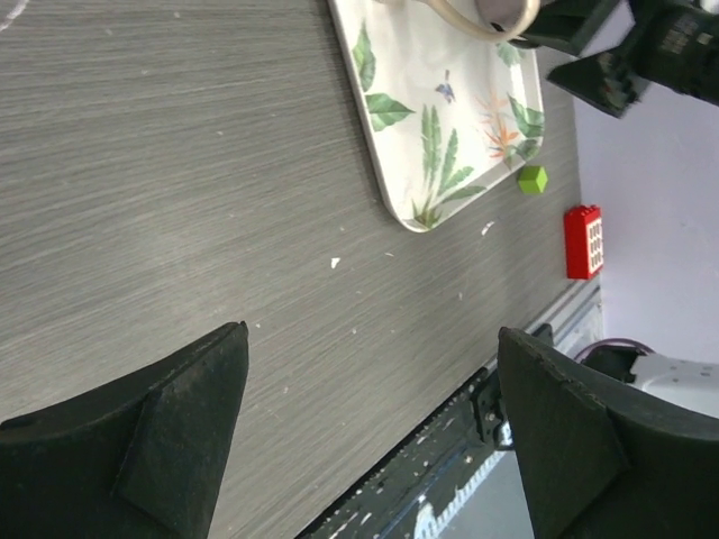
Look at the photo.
the spot at pixel (617,316) depth value: 81.0 cm
the spot at pixel (140,469) depth value: 8.4 cm
the spot at pixel (322,465) depth value: 39.3 cm
